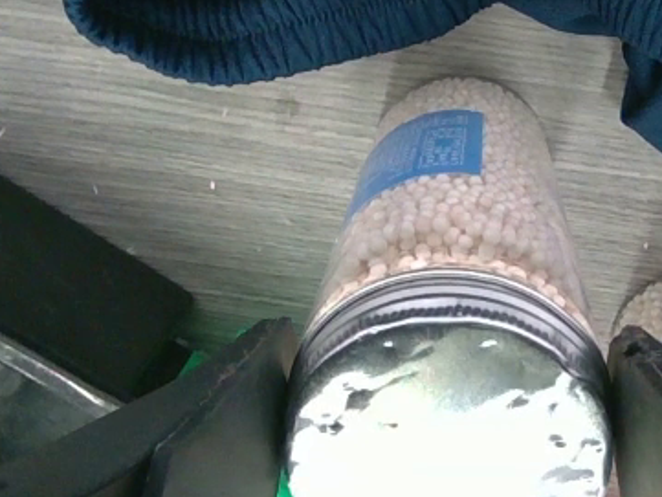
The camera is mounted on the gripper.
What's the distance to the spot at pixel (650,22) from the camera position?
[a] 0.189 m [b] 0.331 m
[a] 0.189 m
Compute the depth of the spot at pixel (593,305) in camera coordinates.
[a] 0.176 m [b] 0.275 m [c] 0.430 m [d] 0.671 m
[b] 0.275 m
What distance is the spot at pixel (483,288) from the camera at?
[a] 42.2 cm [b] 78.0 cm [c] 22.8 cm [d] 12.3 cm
[d] 12.3 cm
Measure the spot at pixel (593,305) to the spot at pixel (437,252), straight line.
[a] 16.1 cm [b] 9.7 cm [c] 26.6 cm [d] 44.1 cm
[a] 16.1 cm
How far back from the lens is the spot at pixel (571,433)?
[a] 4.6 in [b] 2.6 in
[a] 4.6 in
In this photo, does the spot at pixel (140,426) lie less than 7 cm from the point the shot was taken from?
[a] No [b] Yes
[a] No
